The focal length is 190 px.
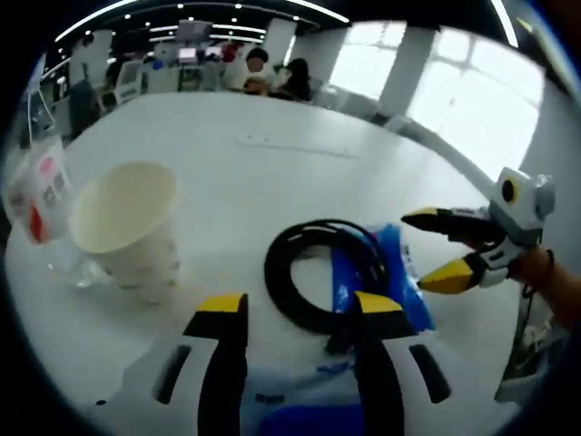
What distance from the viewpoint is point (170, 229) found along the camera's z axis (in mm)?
86

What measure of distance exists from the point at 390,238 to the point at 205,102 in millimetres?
669

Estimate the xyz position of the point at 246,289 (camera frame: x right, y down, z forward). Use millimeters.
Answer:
(-40, 57, 135)

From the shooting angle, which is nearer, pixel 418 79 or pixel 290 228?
pixel 290 228

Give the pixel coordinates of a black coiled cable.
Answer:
(318,272)

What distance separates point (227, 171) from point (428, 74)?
123.65 inches

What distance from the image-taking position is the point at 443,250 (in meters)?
0.253

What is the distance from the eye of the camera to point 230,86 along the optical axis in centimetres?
170.5

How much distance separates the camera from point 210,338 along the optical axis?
2.59 inches

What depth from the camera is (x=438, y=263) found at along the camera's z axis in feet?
0.732

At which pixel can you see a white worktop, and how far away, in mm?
(300, 127), 490 mm

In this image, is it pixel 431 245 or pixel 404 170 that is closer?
pixel 431 245

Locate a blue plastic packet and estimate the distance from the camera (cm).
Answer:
(399,282), 15.4 cm

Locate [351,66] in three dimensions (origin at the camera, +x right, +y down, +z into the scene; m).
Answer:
(1.096, -3.026, 3.012)

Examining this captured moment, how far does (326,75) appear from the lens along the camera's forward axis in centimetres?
373.6

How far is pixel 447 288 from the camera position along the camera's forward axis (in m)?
0.106

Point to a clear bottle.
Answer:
[41,195]

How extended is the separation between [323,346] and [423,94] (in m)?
3.113

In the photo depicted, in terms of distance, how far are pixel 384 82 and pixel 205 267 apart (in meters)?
3.536

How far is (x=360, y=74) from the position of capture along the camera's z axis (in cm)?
286.3

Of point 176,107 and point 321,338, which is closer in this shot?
point 321,338
